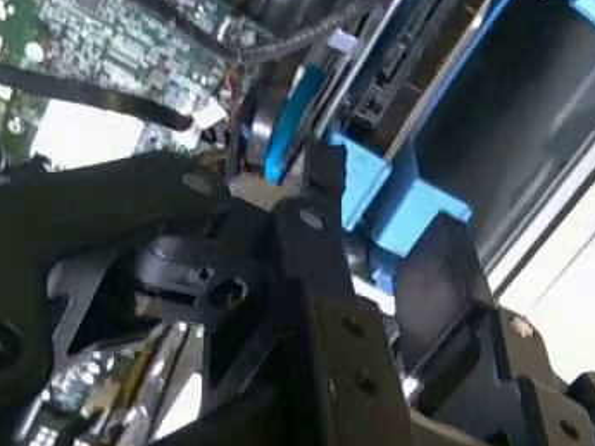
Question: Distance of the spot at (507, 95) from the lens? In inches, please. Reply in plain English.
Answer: About 10.8 in.

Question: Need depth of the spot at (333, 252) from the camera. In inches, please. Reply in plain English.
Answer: It's about 4.2 in away.

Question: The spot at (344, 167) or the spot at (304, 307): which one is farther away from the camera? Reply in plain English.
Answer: The spot at (344, 167), I'd say.

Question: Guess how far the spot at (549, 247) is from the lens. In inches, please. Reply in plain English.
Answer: Looks like 15.2 in.

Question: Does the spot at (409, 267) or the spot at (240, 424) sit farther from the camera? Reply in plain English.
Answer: It would be the spot at (409, 267).

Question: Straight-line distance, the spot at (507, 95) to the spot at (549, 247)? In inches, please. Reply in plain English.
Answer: 5.7 in

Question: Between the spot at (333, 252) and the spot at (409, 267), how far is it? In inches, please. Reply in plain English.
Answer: approx 1.9 in

